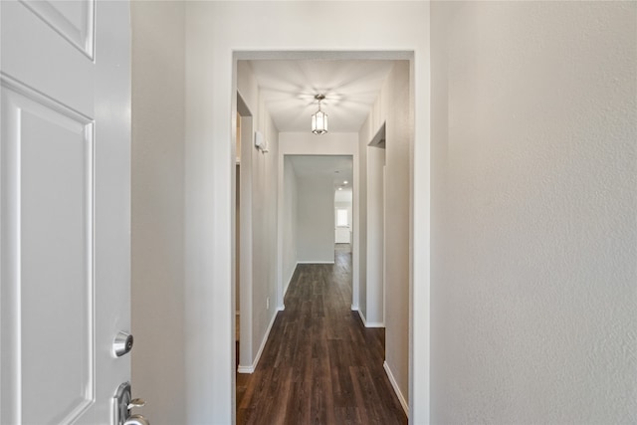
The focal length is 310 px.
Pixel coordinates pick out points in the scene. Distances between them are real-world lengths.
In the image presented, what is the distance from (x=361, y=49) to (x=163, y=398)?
191cm

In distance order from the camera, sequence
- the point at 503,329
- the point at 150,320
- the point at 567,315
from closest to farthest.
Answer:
the point at 567,315 → the point at 503,329 → the point at 150,320

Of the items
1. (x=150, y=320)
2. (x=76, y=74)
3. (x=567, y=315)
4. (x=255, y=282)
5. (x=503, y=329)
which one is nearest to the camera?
(x=76, y=74)

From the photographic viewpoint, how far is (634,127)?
0.58m

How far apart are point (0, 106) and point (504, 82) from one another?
3.94 feet

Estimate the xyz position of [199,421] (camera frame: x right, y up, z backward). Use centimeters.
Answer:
(-63, -110, -165)

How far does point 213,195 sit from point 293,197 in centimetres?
599

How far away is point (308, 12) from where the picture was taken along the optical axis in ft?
5.47

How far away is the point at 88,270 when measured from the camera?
0.63 metres

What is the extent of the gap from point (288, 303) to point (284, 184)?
6.48 ft

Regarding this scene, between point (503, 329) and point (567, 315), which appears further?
point (503, 329)

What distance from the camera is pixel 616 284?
2.03 ft

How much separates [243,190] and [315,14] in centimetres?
157

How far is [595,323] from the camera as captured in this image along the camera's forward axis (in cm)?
66

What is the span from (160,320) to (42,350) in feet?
2.86

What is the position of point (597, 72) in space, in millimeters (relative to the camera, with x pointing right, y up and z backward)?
(587, 295, -657)

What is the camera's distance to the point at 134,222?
113 centimetres

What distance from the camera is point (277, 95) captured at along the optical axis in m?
3.24

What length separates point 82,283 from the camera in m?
0.61

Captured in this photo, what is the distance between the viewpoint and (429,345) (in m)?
1.64

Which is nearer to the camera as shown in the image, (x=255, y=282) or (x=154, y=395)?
(x=154, y=395)

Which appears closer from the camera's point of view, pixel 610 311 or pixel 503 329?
pixel 610 311

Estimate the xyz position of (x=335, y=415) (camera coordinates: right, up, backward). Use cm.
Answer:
(12, -139, -214)
